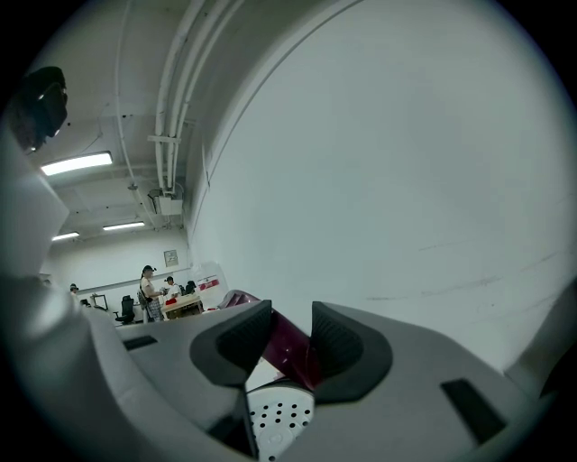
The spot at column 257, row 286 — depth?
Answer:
0.774 m
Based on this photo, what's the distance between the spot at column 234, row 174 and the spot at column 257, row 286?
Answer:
0.733 m
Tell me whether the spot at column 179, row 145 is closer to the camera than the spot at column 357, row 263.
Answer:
no
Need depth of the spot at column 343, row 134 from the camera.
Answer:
0.322 m
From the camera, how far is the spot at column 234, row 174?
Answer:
0.827 m
